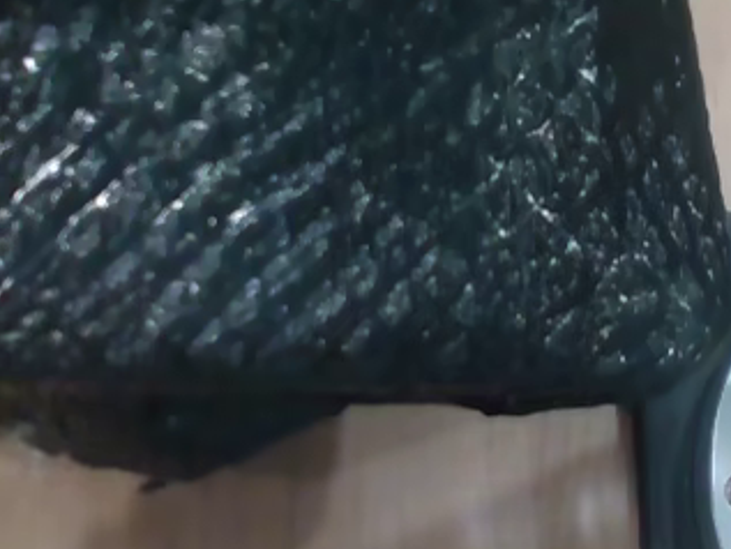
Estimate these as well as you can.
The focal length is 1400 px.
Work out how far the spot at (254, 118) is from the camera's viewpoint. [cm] 23.1 cm
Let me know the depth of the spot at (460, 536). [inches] 12.6 in
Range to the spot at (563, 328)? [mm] 236 mm
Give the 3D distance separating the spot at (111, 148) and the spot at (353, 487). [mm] 121 mm
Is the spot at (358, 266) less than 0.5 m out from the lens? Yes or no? yes
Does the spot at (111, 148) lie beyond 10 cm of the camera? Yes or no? yes
